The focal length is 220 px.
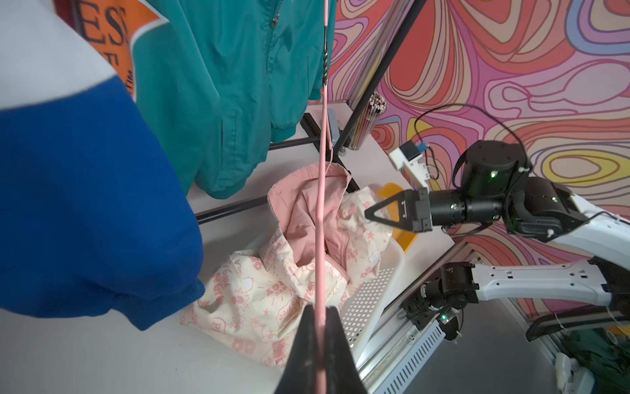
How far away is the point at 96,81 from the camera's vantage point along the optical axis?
88 millimetres

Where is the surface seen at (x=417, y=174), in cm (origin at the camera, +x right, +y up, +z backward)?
(17.6, 3.1, -38.1)

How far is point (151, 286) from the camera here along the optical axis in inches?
5.72

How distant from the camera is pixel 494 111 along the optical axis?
645mm

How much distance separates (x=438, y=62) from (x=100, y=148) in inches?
35.47

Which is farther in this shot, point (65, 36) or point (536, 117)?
point (536, 117)

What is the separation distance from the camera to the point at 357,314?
461 mm

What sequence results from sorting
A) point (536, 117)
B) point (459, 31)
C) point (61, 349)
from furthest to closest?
1. point (459, 31)
2. point (536, 117)
3. point (61, 349)

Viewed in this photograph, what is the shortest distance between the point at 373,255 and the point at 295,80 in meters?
0.367

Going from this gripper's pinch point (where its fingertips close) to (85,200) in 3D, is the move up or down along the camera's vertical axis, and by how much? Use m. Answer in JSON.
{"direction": "up", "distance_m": 0.048}

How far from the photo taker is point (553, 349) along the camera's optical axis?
26.22 inches

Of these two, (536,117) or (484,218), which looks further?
(536,117)

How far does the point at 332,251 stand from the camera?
44.6 cm

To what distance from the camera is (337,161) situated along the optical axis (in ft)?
2.424

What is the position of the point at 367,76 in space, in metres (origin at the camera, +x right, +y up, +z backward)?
(0.221, 0.479, -0.957)

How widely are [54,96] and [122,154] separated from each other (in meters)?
0.028

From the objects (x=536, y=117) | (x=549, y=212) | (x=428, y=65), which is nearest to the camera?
(x=549, y=212)

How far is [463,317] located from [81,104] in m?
0.818

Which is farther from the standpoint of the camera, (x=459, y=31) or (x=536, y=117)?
(x=459, y=31)

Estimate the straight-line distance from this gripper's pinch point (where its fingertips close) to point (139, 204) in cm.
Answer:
10.5

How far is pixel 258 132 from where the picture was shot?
367 millimetres

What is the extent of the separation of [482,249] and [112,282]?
95.4cm

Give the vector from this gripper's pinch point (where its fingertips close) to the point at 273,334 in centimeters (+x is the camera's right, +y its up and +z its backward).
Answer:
(-6.0, -13.5, -21.7)

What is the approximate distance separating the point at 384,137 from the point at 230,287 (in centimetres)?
85.6

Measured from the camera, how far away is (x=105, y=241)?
4.50 inches

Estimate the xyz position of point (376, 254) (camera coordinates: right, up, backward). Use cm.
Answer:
(11.8, -11.1, -43.0)

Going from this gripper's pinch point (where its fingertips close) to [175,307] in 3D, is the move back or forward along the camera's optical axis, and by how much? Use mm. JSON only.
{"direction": "forward", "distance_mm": 97}
